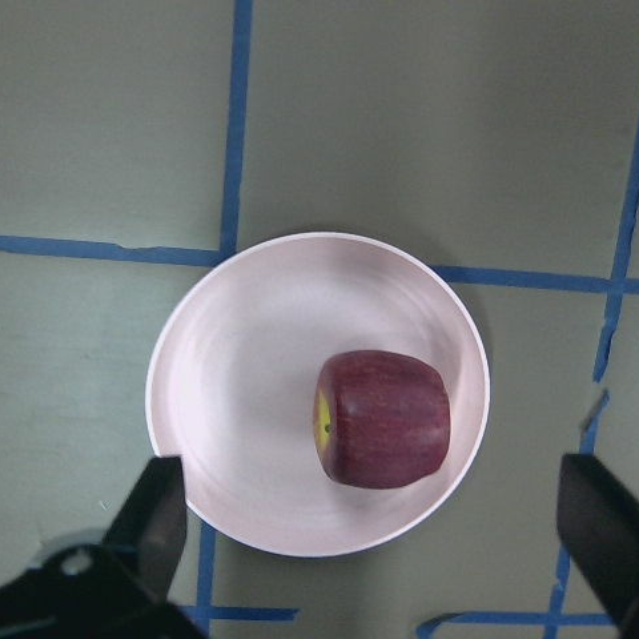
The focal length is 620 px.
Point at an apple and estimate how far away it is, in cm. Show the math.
Pixel: (381, 400)
Endpoints: (381, 350), (381, 487)
Size in the image = 487 − 350 = 137 px
Physical size ≈ 7.1 cm
Depth = focal length × physical size ÷ size in the image = 620 × 7.1 ÷ 137 = 32.1 cm
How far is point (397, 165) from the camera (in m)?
0.360
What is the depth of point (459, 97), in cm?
35.5
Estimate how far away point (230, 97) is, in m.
0.346
